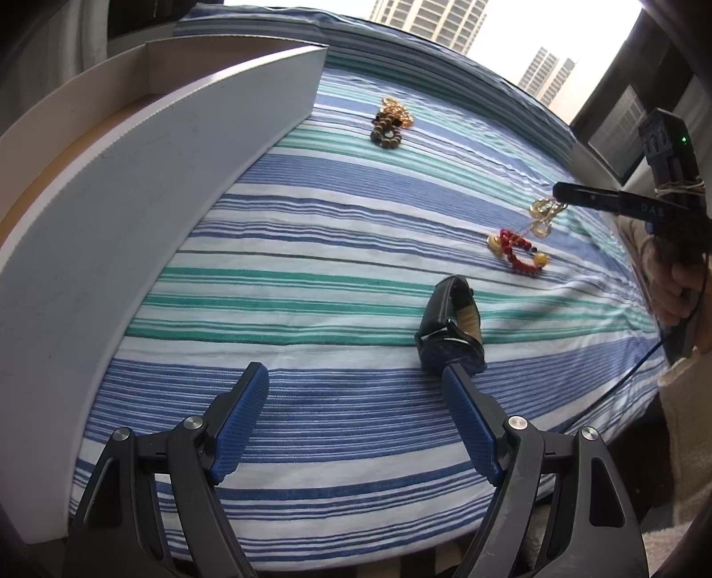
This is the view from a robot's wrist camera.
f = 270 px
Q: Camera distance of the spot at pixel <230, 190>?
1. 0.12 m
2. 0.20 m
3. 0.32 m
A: 2. 0.20 m
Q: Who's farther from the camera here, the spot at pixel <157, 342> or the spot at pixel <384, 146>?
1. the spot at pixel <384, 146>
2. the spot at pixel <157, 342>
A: 1. the spot at pixel <384, 146>
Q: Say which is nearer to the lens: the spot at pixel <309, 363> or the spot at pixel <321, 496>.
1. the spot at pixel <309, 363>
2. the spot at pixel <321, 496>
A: 2. the spot at pixel <321, 496>
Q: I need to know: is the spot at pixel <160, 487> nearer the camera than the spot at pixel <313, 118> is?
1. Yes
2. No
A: 1. Yes
